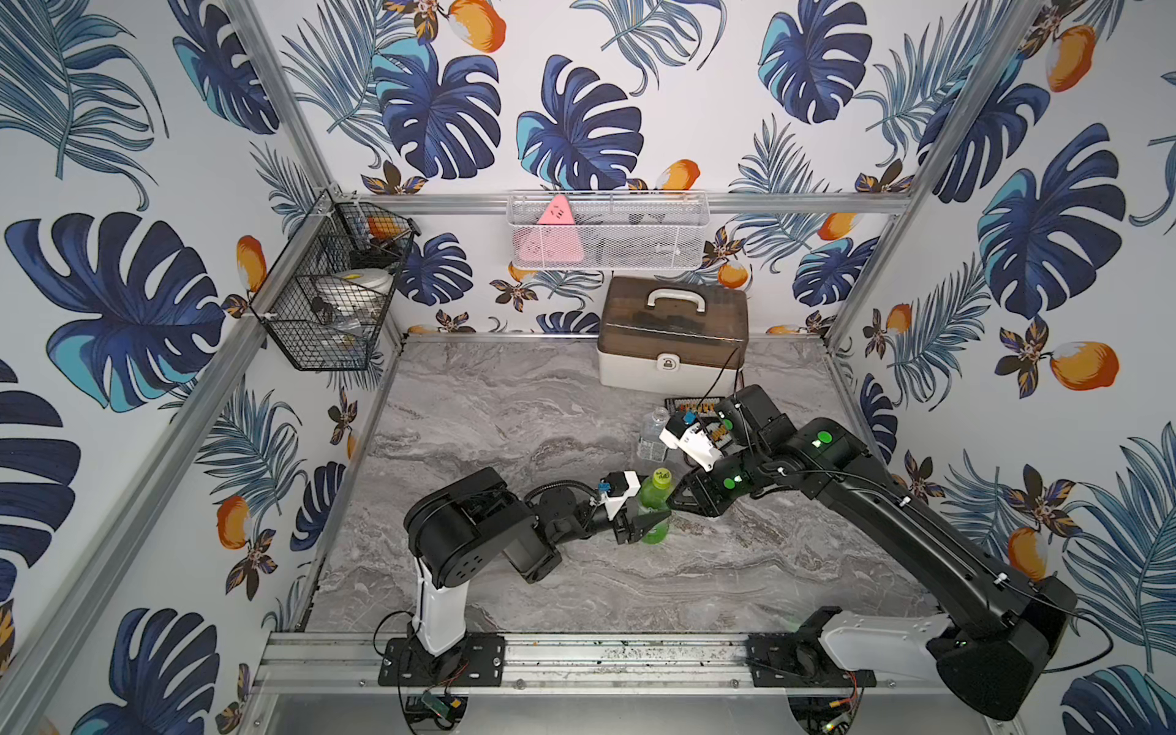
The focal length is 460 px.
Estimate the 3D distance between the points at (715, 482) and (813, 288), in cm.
76.0
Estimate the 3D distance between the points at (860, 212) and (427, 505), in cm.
104.3
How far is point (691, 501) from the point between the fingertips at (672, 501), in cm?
3.0
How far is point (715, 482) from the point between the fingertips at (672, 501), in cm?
11.0
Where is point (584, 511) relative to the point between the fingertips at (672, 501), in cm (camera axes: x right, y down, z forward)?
-13.8, 3.0, 5.0
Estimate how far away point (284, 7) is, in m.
0.710
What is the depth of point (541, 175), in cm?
93.1
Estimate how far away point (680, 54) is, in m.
0.763
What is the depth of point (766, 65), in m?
0.774
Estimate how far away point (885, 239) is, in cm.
101.0
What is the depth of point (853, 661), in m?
0.608
